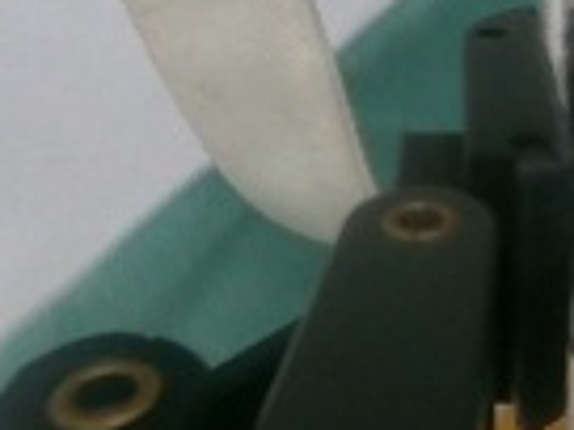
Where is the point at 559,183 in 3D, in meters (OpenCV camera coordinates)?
(0.025, -0.003, 0.082)

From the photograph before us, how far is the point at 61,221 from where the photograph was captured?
17.0 centimetres

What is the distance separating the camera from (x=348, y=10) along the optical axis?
0.607ft

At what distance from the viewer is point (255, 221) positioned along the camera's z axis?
0.167 metres

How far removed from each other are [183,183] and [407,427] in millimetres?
117

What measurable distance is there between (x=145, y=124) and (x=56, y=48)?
0.077 feet

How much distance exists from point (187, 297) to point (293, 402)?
0.338 feet

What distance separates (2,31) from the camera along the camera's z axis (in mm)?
185

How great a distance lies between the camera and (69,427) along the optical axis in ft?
0.216

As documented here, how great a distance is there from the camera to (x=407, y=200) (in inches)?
3.24

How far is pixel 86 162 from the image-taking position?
0.570 feet

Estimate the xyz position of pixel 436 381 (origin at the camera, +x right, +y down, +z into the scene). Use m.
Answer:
(0.010, 0.011, 0.062)

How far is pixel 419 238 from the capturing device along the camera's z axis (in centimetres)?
7.7

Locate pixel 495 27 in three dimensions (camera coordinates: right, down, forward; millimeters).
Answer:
(26, -23, 110)

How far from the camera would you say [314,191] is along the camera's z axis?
0.462 ft
